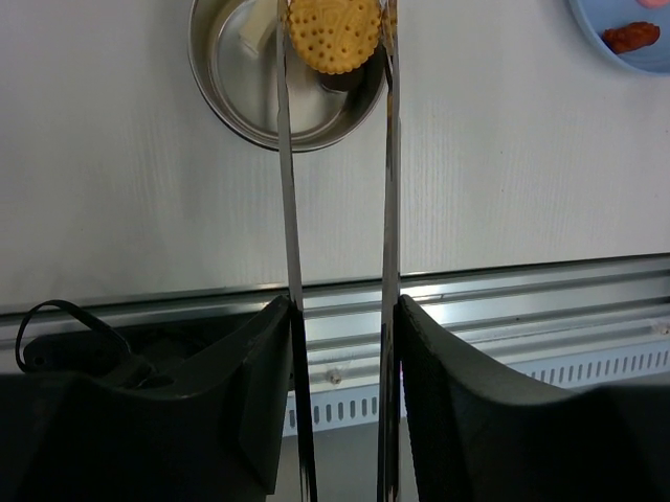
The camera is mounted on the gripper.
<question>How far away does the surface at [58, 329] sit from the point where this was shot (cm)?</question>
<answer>30.2 cm</answer>
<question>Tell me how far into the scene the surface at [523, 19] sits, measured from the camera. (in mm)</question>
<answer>322 mm</answer>
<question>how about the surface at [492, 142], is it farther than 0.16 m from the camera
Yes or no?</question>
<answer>yes</answer>
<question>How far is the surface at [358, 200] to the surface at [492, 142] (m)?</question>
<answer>0.124 m</answer>
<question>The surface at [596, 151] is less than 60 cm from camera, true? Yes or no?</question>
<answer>yes</answer>
